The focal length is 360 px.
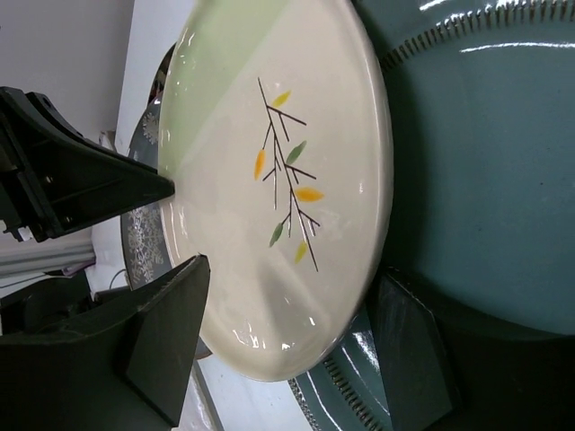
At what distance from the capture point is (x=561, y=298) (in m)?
0.102

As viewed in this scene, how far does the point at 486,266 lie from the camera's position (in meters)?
0.118

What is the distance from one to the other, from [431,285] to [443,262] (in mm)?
10

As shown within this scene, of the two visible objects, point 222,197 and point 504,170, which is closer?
point 504,170

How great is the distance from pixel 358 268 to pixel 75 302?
0.369 metres

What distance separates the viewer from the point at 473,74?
0.113m

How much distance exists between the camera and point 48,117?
250mm

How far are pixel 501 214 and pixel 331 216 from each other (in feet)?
0.181

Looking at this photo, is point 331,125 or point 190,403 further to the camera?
point 190,403

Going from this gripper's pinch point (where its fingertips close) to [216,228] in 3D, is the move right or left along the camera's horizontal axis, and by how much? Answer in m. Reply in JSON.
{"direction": "left", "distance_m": 0.040}

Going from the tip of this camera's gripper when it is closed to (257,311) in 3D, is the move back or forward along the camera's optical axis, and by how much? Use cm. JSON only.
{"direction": "forward", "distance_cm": 2.5}

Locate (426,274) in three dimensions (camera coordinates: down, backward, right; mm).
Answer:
(23, -135, 54)

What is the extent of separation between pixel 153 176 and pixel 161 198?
18 mm

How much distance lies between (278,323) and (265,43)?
130 millimetres

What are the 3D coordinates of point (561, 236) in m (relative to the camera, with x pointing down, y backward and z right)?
(0.006, -0.100, 0.080)

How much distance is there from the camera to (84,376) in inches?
2.39

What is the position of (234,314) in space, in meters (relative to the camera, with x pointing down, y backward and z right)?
(0.055, -0.194, -0.028)

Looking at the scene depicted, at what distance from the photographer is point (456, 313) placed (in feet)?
0.272

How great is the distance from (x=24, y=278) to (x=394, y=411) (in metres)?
0.776

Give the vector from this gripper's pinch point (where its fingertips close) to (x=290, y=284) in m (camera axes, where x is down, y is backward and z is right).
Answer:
(0.009, -0.003, 0.003)

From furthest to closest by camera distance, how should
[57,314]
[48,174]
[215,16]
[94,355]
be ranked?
[57,314]
[48,174]
[215,16]
[94,355]

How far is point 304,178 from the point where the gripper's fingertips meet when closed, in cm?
3.7

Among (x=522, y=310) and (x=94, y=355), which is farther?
(x=522, y=310)

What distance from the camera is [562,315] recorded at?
4.01 inches

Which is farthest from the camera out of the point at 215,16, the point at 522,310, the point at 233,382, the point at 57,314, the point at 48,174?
the point at 57,314

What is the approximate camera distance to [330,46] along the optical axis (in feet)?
0.440

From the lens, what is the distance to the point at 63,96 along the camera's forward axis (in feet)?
1.611
